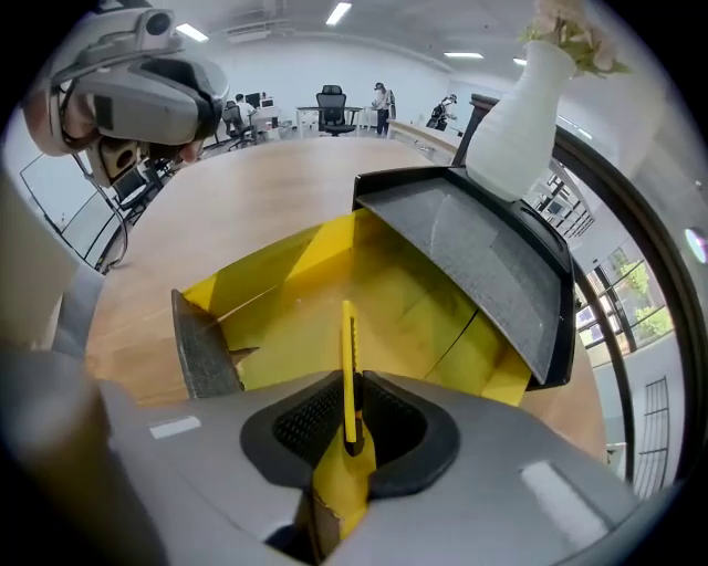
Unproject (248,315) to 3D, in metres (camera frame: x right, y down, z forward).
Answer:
(-0.093, 0.025, 0.132)

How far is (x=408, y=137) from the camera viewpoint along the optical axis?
996mm

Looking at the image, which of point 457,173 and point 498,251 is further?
point 457,173

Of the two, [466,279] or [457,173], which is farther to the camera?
[457,173]

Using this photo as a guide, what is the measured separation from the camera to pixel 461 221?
0.452 ft

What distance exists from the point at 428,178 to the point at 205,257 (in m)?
0.288

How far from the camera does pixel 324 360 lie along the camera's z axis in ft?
0.395

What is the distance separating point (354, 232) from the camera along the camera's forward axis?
16.3 cm

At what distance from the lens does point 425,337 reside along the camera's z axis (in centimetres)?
13.5

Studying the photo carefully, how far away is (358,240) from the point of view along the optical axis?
6.88 inches

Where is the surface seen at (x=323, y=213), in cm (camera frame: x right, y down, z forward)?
(-4.2, -10.0, 21.5)

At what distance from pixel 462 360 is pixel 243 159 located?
1.986 feet

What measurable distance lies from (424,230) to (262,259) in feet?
0.428

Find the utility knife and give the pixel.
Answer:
(345, 366)

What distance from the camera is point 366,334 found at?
0.134 metres

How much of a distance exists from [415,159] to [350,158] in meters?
0.208

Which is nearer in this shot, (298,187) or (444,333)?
(444,333)

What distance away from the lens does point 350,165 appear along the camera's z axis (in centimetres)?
32.0
